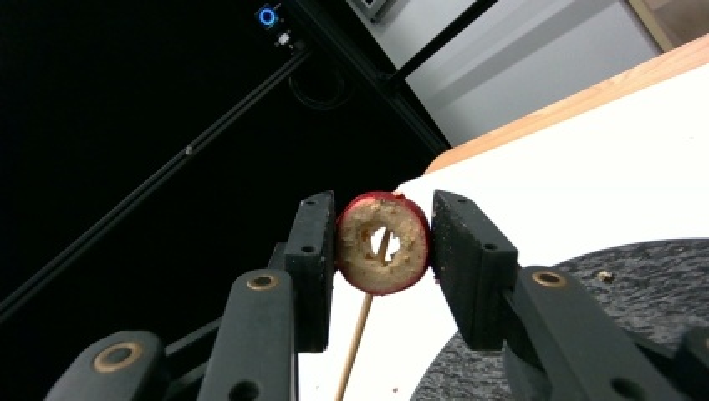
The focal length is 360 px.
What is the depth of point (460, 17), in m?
1.096
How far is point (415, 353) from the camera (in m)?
0.269
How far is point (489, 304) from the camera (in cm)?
7.3
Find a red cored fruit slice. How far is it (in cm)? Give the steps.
Position in the image: (380, 209)
Opposite edges: (382, 192), (382, 294)
Size in pixels = 294 - 192 = 102 px
Real size: about 2.6 cm
Depth = focal length * real size / size in pixels = 360 * 2.6 / 102 = 9.2 cm
